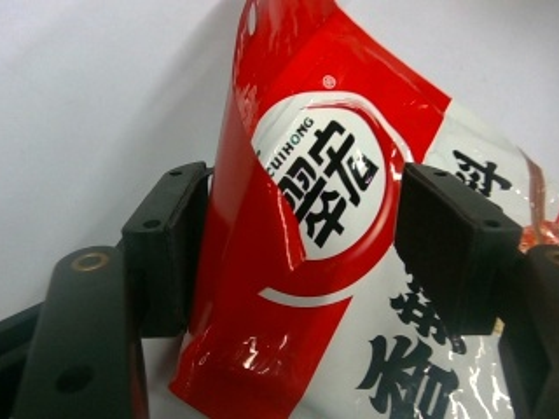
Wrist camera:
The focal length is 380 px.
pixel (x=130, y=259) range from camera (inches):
3
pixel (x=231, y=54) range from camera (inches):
6
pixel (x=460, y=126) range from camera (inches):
6
